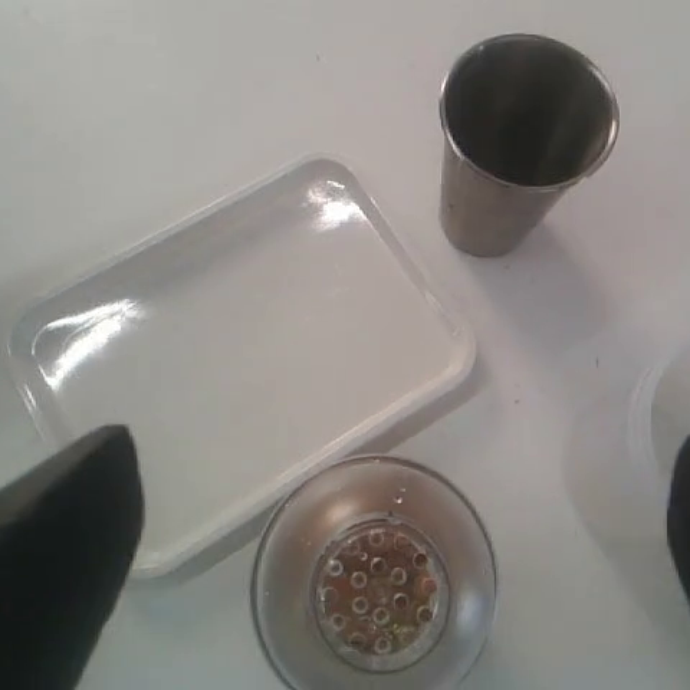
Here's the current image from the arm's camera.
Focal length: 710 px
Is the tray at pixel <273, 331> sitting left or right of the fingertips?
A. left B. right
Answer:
A.
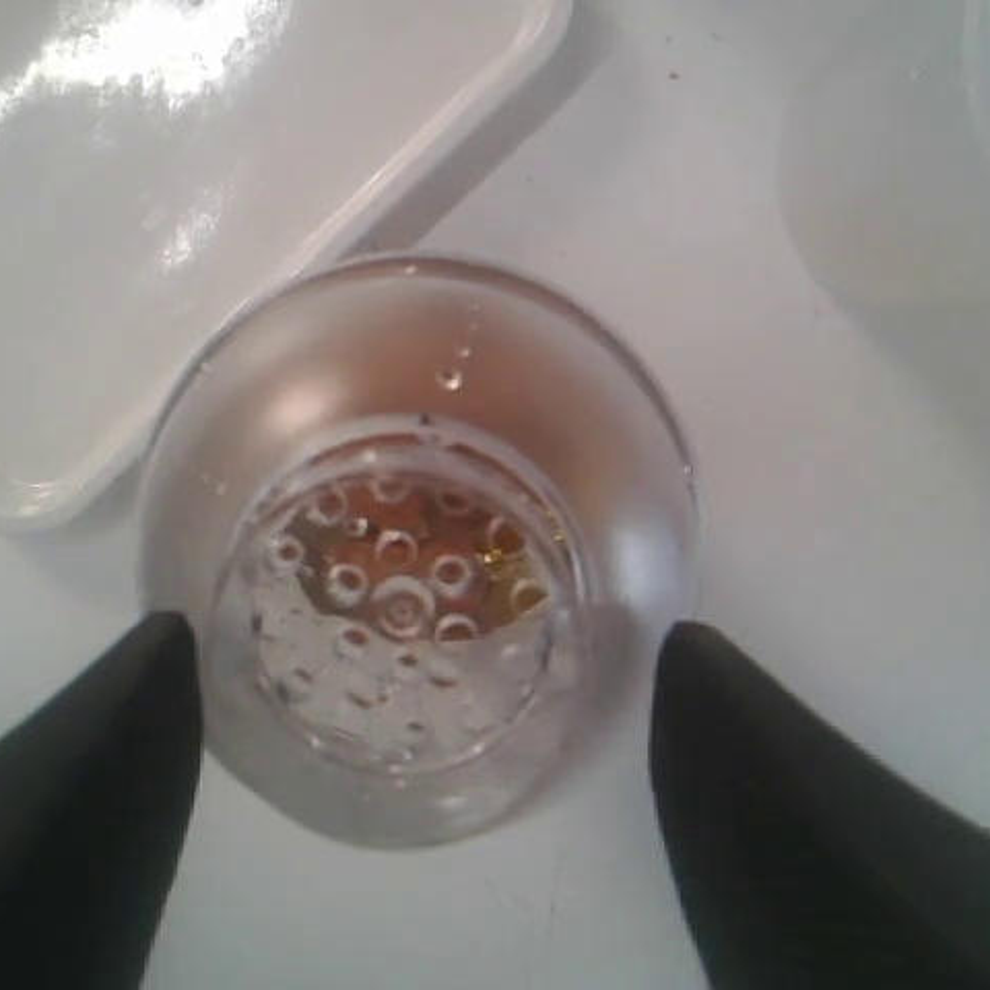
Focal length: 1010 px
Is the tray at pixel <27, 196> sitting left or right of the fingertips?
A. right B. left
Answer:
B.
